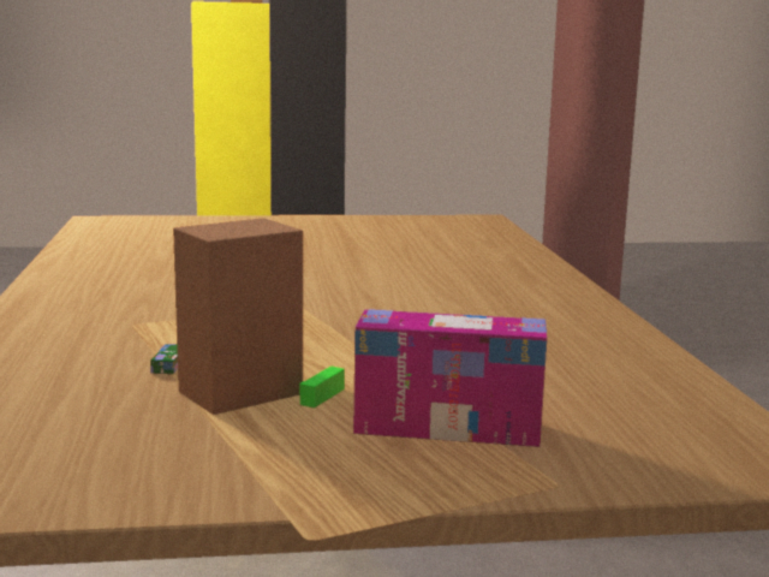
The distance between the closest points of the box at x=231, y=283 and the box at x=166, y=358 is 6 centimeters.
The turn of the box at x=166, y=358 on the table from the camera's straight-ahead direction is 4 degrees.
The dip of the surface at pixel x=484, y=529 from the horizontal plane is 90 degrees.
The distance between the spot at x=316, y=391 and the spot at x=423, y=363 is 15 centimeters.
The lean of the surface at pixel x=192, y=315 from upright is 0 degrees.
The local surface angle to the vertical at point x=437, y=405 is 0 degrees.
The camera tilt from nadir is 75 degrees.
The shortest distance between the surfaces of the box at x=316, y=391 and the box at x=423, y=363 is 5 centimeters.
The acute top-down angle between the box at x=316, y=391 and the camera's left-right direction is 63 degrees.
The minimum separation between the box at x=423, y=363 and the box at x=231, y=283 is 8 centimeters.
